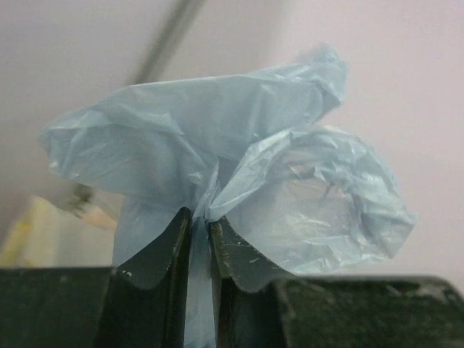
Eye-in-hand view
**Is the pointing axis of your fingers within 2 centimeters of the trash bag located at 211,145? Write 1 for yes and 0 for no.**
0

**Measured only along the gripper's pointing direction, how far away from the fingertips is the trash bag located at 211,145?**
It's 15 millimeters.

